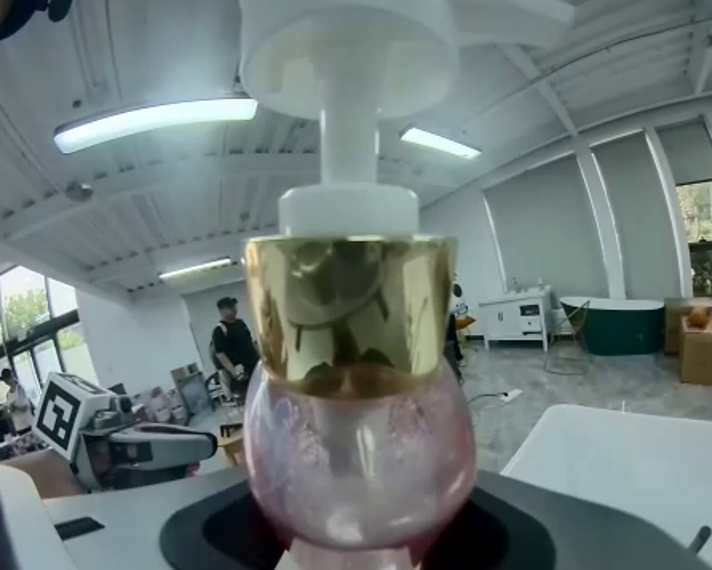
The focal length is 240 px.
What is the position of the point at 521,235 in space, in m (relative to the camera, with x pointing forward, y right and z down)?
(3.610, 2.712, -0.913)

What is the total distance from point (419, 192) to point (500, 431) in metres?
4.127

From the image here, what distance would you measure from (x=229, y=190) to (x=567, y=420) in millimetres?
3536

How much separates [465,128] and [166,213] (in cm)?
369.1

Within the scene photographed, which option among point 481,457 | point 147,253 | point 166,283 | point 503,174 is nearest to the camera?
point 481,457

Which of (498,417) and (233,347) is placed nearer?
(498,417)

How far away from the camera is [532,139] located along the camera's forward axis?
2.904m

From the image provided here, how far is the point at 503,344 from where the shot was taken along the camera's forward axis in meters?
3.730

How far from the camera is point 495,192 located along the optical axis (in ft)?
12.719

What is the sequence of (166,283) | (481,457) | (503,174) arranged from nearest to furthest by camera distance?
1. (481,457)
2. (503,174)
3. (166,283)

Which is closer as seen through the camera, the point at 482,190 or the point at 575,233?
the point at 575,233

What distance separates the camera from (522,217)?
354.8 cm

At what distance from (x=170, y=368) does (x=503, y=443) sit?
5.711 meters

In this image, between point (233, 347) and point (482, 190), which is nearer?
point (233, 347)

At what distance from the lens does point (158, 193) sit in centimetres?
210.7

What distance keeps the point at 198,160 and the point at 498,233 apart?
14.393 feet

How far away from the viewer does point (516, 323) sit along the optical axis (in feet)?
10.738

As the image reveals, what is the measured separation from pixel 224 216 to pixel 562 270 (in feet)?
16.466

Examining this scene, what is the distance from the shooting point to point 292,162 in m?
2.487

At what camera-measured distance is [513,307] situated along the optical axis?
10.852 ft

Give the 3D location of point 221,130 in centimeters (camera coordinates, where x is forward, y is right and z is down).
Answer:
(176.6, -109.6, -132.4)

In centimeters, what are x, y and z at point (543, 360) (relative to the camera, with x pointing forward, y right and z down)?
(260.8, 249.3, 89.4)

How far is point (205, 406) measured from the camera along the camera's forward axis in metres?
3.944
